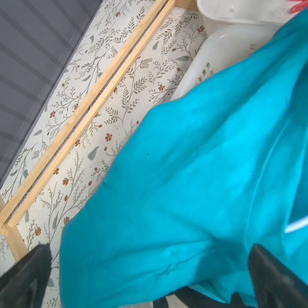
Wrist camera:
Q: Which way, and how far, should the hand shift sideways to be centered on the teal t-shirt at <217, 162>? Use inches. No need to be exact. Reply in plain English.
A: Relative to the jaws, the side-to-side position of the teal t-shirt at <217, 162> is 2 inches to the right.
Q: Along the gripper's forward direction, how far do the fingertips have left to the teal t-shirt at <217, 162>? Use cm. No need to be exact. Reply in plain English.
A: Moving straight along its axis, the tool tip reaches the level of the teal t-shirt at <217, 162> after 5 centimeters.
